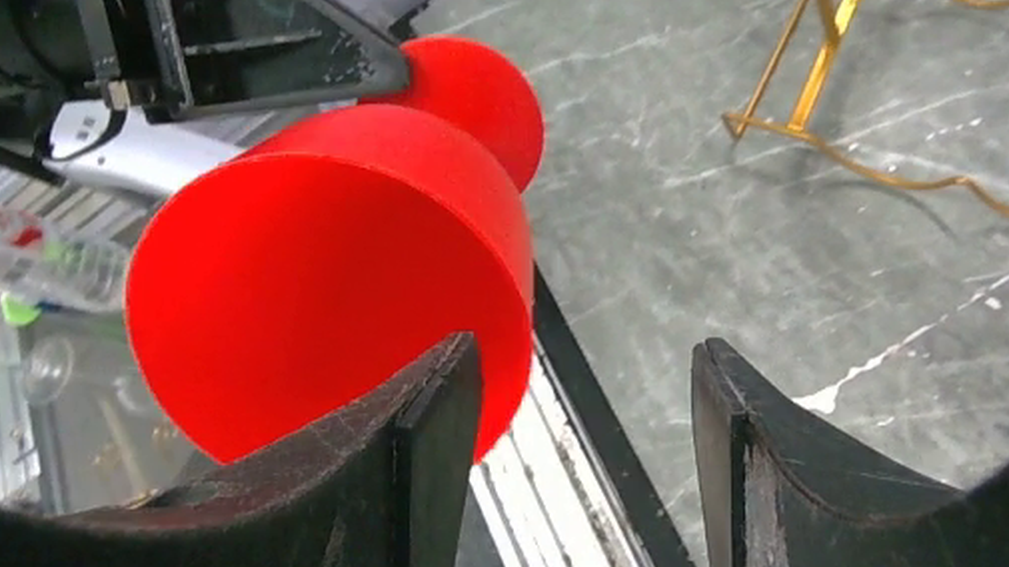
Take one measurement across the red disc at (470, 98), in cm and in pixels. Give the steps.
Real size: about 5.8 cm
Opposite edges: (409, 64), (543, 140)
Size in the image = sqrt((543 - 409)^2 + (140 - 64)^2) = 154 px
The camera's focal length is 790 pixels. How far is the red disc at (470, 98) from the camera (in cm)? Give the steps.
Depth = focal length * real size / size in the image = 790 * 5.8 / 154 = 29.8 cm
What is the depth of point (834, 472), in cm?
8.1
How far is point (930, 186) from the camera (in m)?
0.52
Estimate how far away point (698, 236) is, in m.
0.58
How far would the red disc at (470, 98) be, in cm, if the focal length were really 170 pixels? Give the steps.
Depth = focal length * real size / size in the image = 170 * 5.8 / 154 = 6.4 cm
